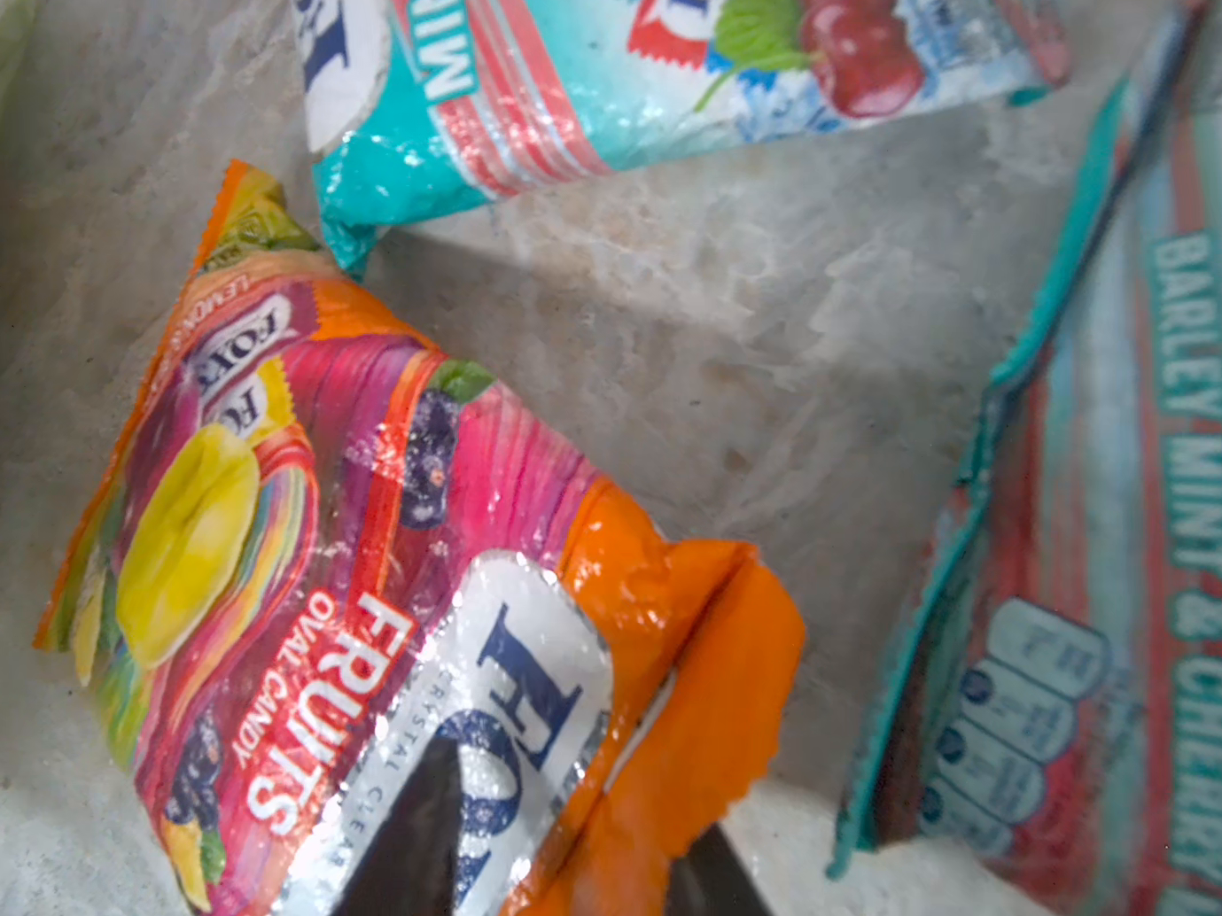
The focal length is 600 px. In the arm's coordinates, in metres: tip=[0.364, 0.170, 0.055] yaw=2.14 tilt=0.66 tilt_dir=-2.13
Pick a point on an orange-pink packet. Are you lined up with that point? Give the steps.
Orange-pink packet: pixel (370, 547)
Going straight down, the gripper lands at: (537, 771)
Offset right in the picture ≈ -0.025 m
Offset up in the picture ≈ 0.033 m
Picture right, in the arm's axes = (cos(yaw), sin(yaw)) = (cos(2.14), sin(2.14)) = (-0.539, 0.842)
Picture up, in the arm's axes = (-sin(yaw), cos(yaw)) = (-0.842, -0.539)
Move = offset right × picture right + offset up × picture up = -0.025 × (-0.539, 0.842) + 0.033 × (-0.842, -0.539) = (-0.014, -0.039) m
Goal = tip + move = (0.364, 0.170) + (-0.014, -0.039) = (0.350, 0.131) m
Distance to move = √((-0.014)² + (-0.039)²) = 0.041 m
Lined up (within 0.02 m)? 0.041 ≥ 0.02, so no
